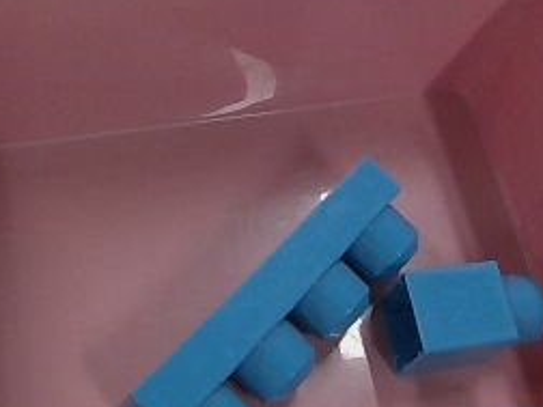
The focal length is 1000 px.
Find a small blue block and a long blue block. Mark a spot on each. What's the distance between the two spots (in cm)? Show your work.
Small blue block: at (451, 317), depth ≈ 35.9 cm
Long blue block: at (356, 242), depth ≈ 37.4 cm
Offset in the image plane ≈ 4.2 cm
Depth offset = 37.4 - 35.9 = 1.5 cm
Distance = sqrt(offset in the image plane^2 + depth offset^2) = sqrt(4.2^2 + 1.5^2) = 4.5 cm
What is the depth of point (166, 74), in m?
0.37
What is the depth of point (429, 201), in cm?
41.5
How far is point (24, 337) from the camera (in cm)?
35.6
